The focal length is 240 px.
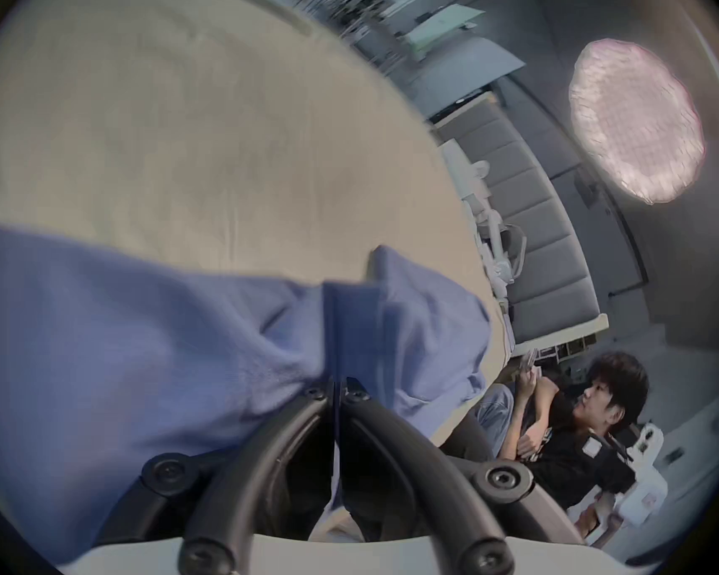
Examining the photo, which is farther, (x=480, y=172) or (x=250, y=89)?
(x=480, y=172)

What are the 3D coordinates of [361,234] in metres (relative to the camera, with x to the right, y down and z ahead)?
(0.002, -0.048, 0.210)

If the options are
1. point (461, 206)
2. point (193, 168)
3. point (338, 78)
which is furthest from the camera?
point (461, 206)

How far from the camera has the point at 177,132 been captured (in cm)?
9.7

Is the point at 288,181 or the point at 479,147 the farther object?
the point at 479,147

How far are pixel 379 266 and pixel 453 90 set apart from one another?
124.13 inches

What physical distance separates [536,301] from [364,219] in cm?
82.5

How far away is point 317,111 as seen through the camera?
22.8 cm

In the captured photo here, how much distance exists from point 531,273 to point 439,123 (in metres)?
0.909

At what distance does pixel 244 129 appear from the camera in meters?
0.140

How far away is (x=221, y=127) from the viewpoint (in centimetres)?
12.5

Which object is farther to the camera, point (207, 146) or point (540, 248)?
point (540, 248)

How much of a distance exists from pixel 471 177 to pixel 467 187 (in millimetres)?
57

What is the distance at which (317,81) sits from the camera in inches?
10.11

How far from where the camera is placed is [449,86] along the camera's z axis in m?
2.087

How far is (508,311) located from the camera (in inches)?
29.91

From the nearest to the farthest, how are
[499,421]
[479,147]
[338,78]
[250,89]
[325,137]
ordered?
1. [250,89]
2. [325,137]
3. [338,78]
4. [499,421]
5. [479,147]

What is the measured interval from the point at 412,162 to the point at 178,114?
42.3cm

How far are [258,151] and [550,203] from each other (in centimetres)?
99.2

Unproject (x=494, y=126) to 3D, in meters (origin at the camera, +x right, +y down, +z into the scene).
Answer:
(0.642, -0.735, 0.827)

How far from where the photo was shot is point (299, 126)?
0.629 feet

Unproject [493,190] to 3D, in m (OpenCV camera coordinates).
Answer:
(0.566, -0.397, 0.844)

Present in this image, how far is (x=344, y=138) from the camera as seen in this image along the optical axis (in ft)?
0.825
